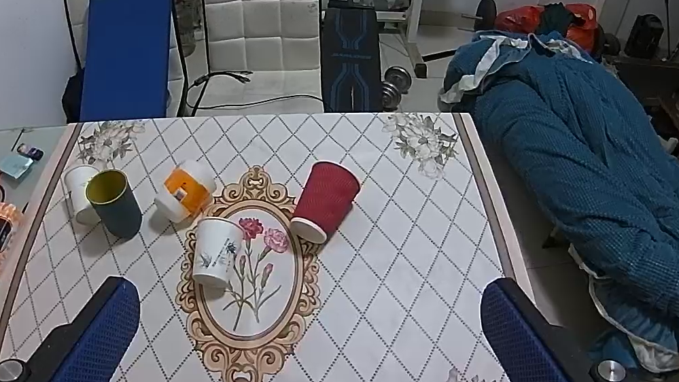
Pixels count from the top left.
Sweeping the gripper from the image's right edge toward its left edge, which object does it meet first, the white cup at (216, 234) or the red cup at (329, 192)?
The red cup.
Counting sideways only, which of the white cup at (216, 234) or the red cup at (329, 192) sits farther from the left side of the frame?
The red cup.
